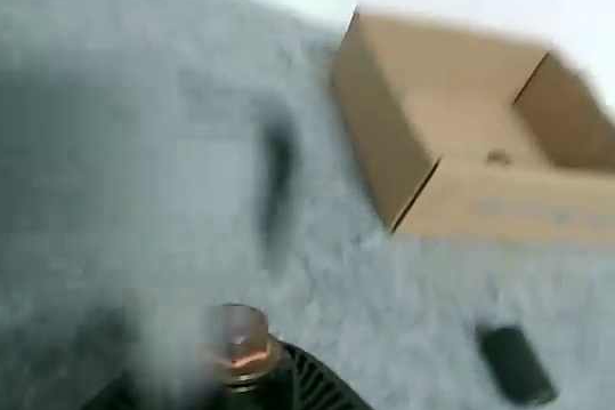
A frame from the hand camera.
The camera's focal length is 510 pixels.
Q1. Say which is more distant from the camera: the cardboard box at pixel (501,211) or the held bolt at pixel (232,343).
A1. the cardboard box

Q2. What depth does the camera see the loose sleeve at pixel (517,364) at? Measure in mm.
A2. about 216 mm

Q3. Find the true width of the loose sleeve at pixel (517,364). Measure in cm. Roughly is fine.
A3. about 2 cm

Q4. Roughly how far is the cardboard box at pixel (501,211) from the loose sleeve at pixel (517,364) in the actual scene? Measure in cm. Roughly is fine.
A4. about 9 cm

